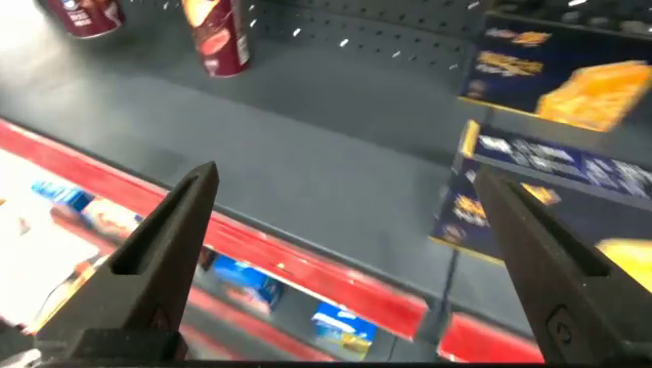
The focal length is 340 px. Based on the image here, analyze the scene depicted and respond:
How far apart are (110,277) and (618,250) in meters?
0.28

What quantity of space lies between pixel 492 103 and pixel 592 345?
38.5cm

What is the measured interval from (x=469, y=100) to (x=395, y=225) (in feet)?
0.67

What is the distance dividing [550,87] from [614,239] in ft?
0.69

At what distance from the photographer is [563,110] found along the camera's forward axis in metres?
0.37

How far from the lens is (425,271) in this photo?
27.6cm

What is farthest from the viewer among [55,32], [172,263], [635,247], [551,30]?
[55,32]

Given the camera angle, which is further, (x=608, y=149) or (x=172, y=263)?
(x=608, y=149)

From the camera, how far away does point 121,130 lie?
38.0 centimetres

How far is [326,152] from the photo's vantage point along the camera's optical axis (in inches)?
14.08

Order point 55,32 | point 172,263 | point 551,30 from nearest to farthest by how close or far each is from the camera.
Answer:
1. point 172,263
2. point 551,30
3. point 55,32

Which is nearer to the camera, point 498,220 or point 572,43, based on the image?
point 498,220

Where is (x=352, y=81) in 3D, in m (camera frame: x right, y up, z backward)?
(0.034, 0.132, -0.434)

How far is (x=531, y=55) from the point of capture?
0.34 meters

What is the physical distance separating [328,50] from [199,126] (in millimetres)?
212

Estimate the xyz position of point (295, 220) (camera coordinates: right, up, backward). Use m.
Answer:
(-0.028, -0.033, -0.306)

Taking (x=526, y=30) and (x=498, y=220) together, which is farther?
(x=526, y=30)

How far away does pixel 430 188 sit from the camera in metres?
0.33

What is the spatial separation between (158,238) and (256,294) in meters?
0.53

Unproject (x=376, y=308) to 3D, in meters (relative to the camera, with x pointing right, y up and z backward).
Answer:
(0.042, -0.104, -0.283)

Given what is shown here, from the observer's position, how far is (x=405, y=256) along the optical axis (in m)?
0.28

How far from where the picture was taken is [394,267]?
10.97 inches

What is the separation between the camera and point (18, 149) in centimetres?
39.2
